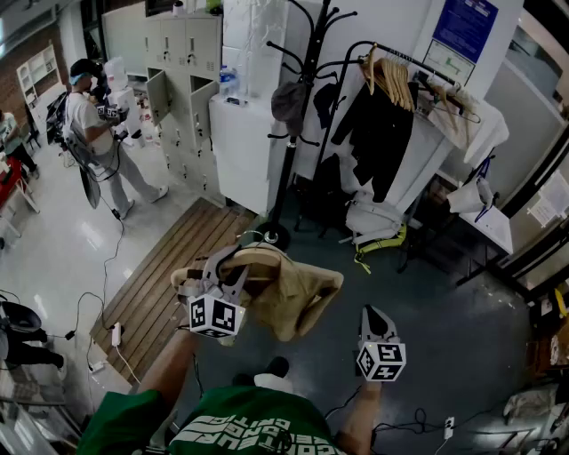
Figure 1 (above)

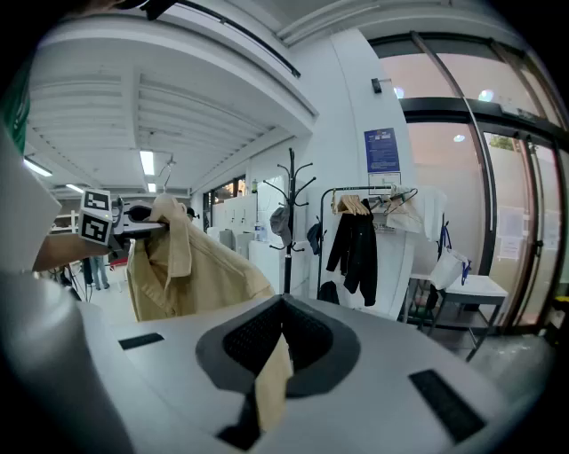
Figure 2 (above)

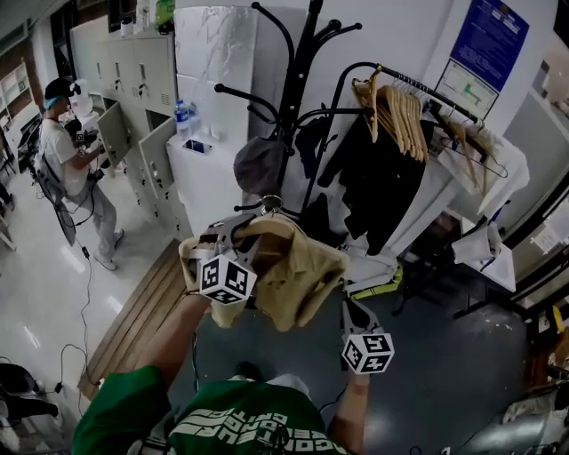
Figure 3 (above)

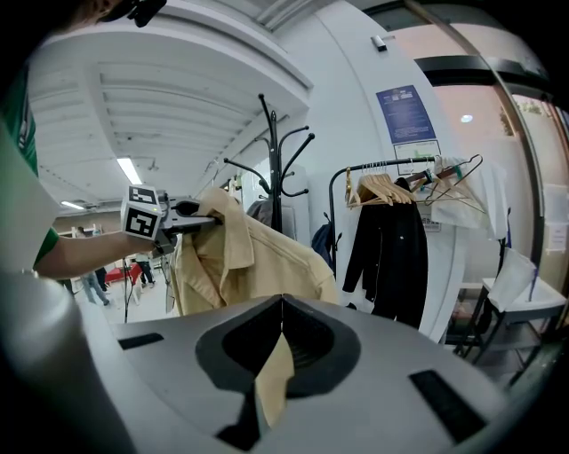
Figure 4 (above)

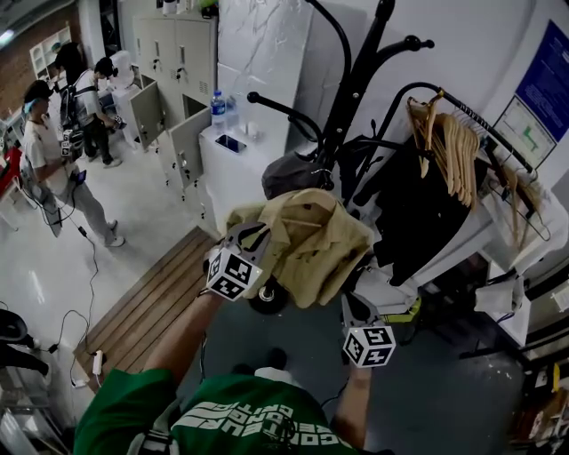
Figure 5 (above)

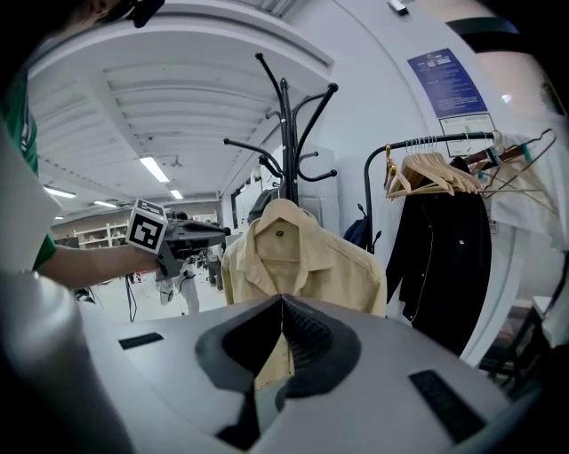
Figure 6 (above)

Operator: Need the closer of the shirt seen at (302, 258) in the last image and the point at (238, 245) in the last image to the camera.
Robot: the shirt seen at (302, 258) in the last image
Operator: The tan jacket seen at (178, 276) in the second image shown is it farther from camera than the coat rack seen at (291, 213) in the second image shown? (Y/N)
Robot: N
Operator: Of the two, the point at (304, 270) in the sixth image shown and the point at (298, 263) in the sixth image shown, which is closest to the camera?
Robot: the point at (304, 270) in the sixth image shown
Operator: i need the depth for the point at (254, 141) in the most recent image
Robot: 1892 mm
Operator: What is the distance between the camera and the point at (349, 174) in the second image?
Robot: 1233 mm
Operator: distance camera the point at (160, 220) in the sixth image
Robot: 179 mm
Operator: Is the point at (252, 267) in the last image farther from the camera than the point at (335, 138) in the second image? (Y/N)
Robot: N
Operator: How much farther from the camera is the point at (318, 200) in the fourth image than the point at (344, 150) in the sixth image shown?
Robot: 232 mm
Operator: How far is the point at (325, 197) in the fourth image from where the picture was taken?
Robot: 1025 mm
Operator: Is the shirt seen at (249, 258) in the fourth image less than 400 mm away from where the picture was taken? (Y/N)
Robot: Y
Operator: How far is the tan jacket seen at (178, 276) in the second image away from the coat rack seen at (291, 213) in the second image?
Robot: 807 mm
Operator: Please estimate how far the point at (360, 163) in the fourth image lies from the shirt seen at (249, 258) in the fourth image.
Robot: 995 mm
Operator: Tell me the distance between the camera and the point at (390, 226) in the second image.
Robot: 980 mm
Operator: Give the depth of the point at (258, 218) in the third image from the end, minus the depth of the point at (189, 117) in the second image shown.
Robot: -728 mm
